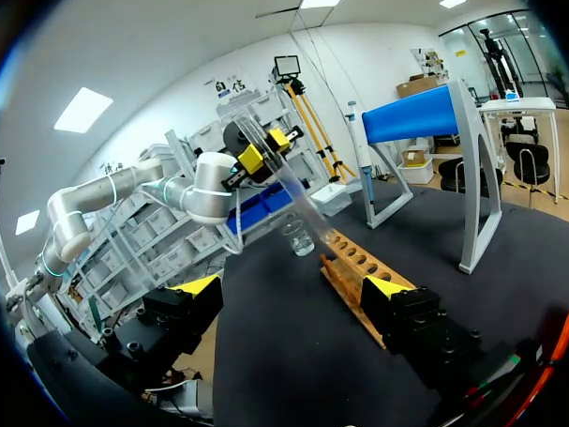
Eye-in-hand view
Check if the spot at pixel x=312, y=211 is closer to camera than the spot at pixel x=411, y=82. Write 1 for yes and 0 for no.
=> 1
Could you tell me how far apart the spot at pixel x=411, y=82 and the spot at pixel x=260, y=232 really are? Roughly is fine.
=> 3.2 m.
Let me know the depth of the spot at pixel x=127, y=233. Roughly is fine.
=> 2.0 m.
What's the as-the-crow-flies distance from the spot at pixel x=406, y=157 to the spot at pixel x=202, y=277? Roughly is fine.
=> 2.7 m.
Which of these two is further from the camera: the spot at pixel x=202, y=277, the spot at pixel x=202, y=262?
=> The spot at pixel x=202, y=262.
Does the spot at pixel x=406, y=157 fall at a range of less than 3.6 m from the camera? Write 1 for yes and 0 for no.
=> 1
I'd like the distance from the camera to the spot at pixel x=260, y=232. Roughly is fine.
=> 2.3 m.
